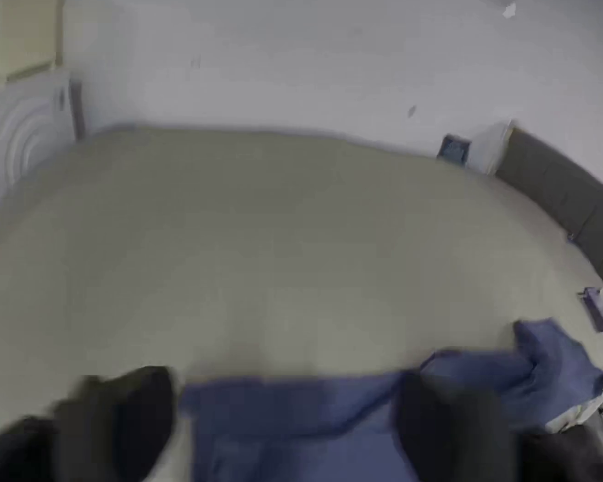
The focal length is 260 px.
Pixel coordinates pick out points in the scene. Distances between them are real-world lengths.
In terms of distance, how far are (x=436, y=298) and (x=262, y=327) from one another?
28.2 cm

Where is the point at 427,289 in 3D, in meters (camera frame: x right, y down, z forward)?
(0.210, 0.078, 0.399)

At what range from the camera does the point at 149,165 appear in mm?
629

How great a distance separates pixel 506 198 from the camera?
89.1 centimetres

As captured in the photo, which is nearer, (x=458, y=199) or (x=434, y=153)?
(x=458, y=199)

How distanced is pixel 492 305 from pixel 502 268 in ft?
0.528

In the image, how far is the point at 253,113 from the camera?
1.030 meters

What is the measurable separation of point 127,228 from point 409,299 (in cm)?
49.7

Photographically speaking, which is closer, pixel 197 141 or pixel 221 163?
pixel 221 163

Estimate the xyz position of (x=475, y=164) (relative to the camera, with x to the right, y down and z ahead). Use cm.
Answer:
(95.7, -43.5, 120.1)

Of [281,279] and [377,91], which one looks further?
[377,91]

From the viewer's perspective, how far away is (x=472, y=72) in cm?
90.9

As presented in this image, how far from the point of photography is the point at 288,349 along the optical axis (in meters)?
0.284

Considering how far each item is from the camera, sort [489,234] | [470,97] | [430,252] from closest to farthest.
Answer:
[430,252], [489,234], [470,97]

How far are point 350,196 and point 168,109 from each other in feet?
3.041

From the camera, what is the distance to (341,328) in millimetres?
318

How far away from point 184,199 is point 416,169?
32.78 inches

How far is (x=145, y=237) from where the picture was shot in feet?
1.288

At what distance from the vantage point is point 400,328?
1.078 ft

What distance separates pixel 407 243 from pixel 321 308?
25.8cm

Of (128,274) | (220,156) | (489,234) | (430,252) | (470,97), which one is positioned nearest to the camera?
(128,274)

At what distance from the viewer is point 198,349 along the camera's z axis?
26.2 centimetres

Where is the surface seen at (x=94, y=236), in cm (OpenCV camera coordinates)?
(-37.0, -1.4, 37.1)
